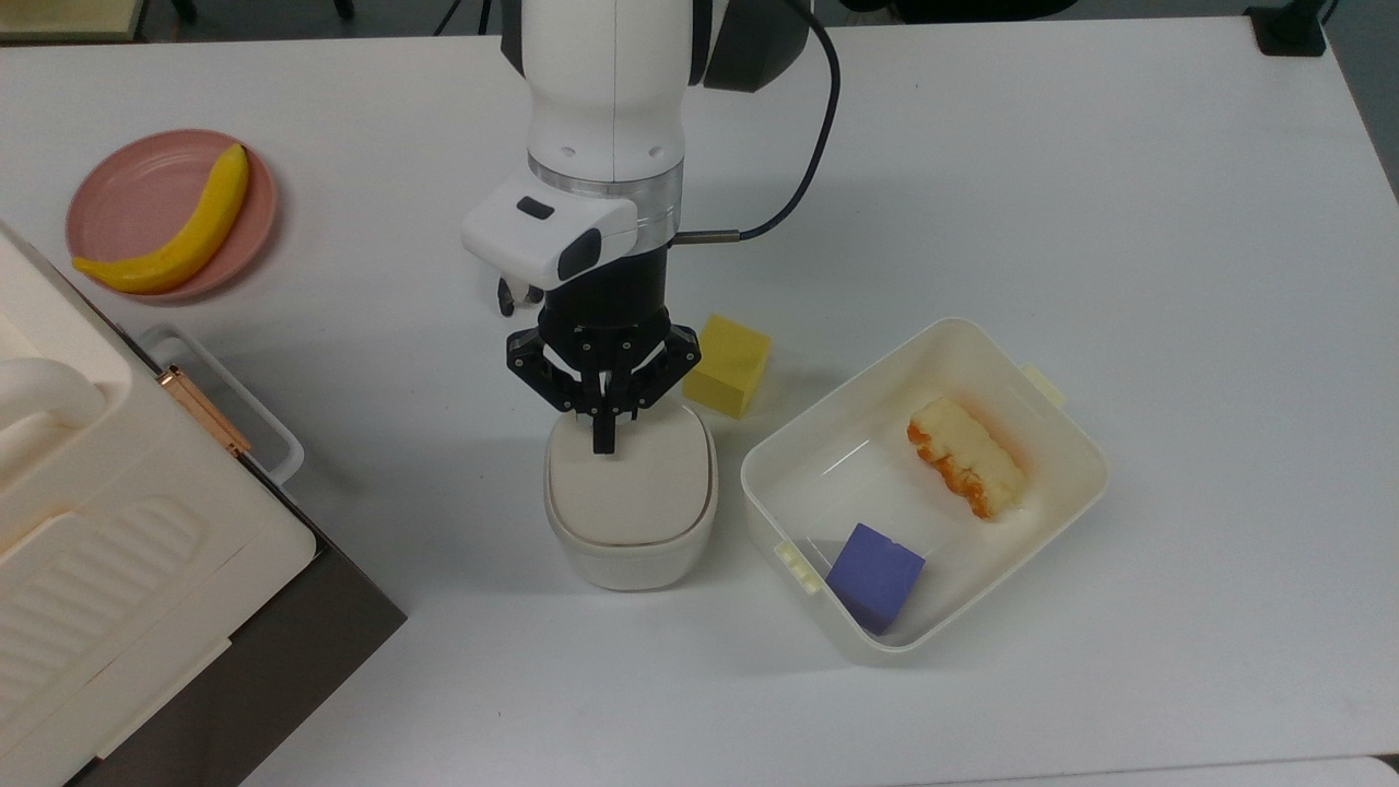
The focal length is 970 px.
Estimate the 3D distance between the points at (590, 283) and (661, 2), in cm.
16.3
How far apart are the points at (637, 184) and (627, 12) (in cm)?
9.0
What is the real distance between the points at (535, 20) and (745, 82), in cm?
16.2
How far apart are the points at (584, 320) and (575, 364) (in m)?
0.057
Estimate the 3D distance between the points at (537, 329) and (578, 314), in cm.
5.4
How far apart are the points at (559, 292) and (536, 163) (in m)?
0.082
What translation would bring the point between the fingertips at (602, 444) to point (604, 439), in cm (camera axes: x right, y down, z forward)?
0.2, -0.4, -0.8
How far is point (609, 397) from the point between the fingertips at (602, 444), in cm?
5.6
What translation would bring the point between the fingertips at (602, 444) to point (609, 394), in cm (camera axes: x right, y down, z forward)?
0.9, -3.6, -4.5
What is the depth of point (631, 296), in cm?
57.1
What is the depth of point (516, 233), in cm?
50.6
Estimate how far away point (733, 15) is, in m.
0.548
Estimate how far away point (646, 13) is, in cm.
46.1
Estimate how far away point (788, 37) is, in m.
0.567
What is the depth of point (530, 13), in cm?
47.6
